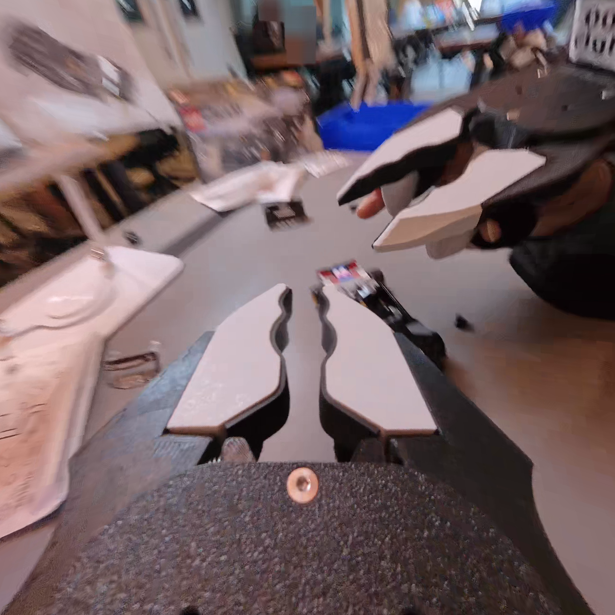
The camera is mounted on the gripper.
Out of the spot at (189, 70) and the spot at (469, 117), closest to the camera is the spot at (469, 117).
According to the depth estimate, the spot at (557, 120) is 13.6 centimeters from the camera.
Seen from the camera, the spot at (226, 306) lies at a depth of 30.2 centimeters.
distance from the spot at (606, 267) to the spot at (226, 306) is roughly 39.5 centimeters
